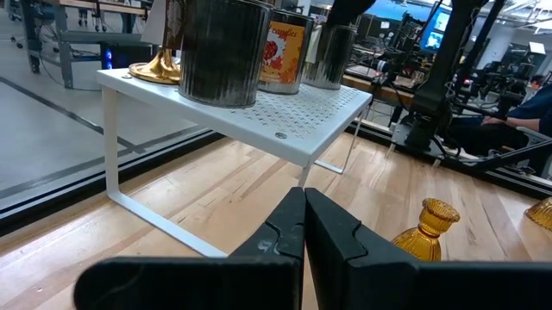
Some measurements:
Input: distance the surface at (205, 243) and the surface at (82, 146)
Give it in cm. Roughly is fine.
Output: 218 centimetres
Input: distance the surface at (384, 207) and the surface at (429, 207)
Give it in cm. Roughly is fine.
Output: 16 centimetres
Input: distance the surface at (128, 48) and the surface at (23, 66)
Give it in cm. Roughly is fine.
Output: 133 centimetres
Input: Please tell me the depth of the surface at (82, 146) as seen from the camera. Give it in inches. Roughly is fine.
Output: 79 inches
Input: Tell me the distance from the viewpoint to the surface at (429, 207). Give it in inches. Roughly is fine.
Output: 12 inches
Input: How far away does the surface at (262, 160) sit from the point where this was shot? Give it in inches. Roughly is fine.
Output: 20 inches
